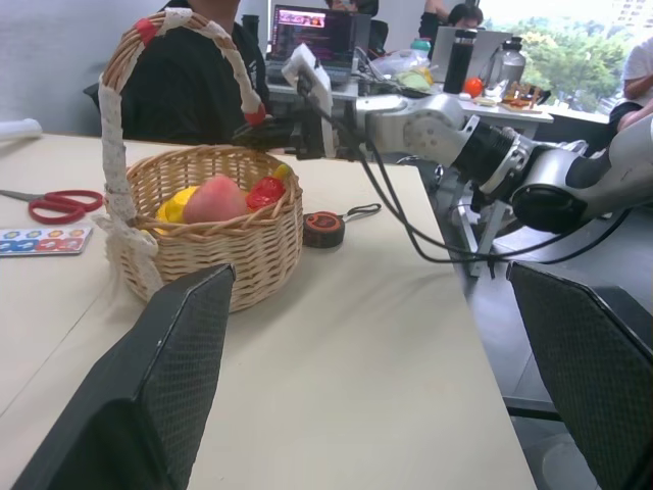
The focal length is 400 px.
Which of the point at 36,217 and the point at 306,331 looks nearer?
the point at 306,331

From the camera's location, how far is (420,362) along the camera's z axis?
37.3cm

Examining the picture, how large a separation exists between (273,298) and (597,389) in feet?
1.187

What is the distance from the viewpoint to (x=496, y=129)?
1.375 feet

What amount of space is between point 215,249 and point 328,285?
15.5 cm

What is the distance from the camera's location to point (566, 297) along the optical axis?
79mm

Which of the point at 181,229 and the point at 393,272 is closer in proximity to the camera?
the point at 181,229

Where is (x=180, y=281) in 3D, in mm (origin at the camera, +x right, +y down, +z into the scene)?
(-30, 7, 83)

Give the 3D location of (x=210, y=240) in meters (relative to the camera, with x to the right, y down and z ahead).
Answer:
(-0.092, -0.005, 0.320)

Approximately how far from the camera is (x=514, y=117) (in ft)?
3.541

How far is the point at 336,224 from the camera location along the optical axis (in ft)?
1.680

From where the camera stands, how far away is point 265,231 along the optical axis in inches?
14.01

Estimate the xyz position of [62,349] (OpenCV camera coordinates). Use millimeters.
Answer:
(-226, 88, 341)

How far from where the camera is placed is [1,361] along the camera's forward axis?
12.82 inches

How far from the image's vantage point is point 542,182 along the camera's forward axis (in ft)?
1.279

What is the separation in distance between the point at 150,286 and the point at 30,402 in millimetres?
120

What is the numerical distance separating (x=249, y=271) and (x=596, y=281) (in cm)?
31.2

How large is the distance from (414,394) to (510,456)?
0.274ft

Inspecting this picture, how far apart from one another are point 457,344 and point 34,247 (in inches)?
19.04

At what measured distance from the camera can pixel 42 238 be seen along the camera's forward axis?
0.479 m
